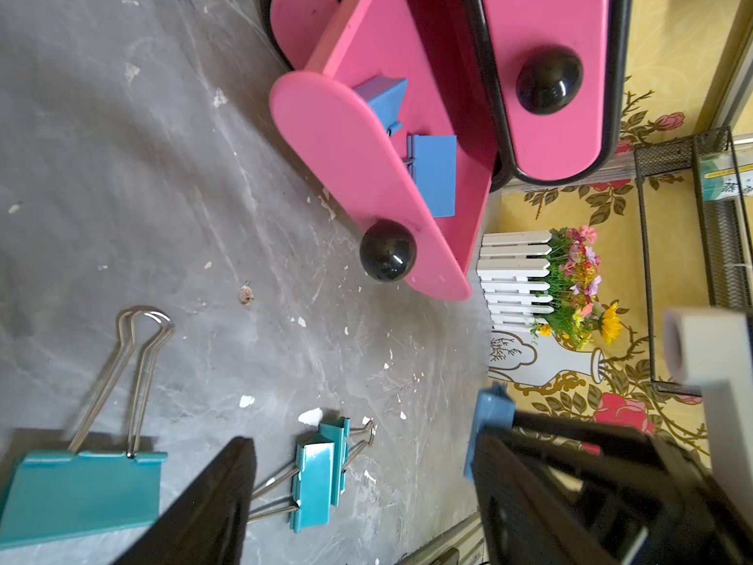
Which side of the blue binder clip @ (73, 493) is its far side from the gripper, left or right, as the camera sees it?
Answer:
left
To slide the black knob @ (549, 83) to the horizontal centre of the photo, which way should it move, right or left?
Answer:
left
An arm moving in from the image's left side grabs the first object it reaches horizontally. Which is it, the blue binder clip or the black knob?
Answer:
the blue binder clip
